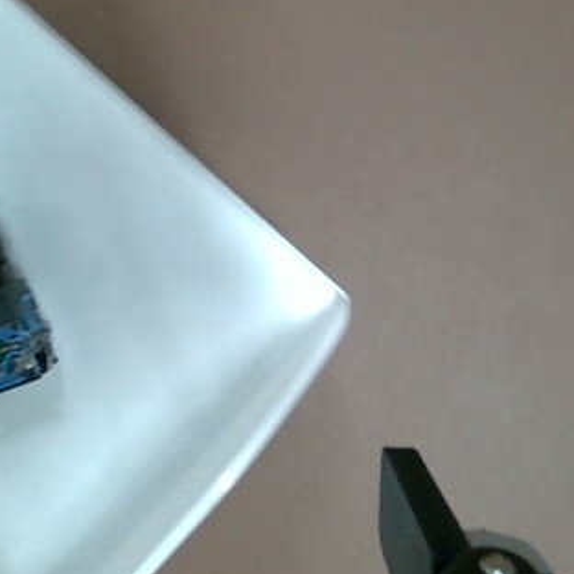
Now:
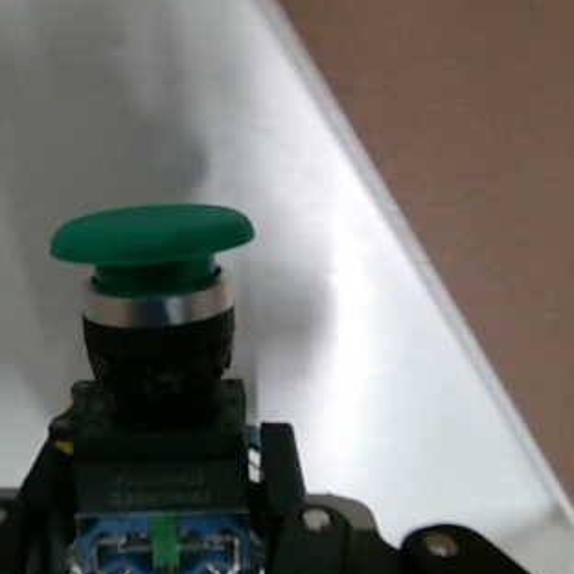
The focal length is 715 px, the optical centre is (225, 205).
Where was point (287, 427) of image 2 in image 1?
on the gripper
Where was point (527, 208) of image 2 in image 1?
[270, 126]
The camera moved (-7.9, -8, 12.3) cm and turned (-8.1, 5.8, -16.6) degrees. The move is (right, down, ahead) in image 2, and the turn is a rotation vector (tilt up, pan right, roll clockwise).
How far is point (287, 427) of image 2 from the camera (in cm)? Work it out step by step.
Match in image 1: it moves with the camera, so can't triangulate
Depth by eye ≈ 15.3 cm
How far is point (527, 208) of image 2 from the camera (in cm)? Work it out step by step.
Match in image 1: (270, 126)
Lens distortion: small
With the camera's turn undone = (270, 126) rotated by (8.1, -5.8, 16.6) degrees = (235, 29)
Shift in x = 235 - 527 = -292 px
Pixels from centre = 235 - 225 = 10 px
Depth = (focal length * move right - pixels from centre * move ahead) / shift = (715 * (-7.9) - 10 * 12.3) / (-292) = (-5648.5 - 123) / (-292) = -5771.5 / (-292) = 19.8 cm
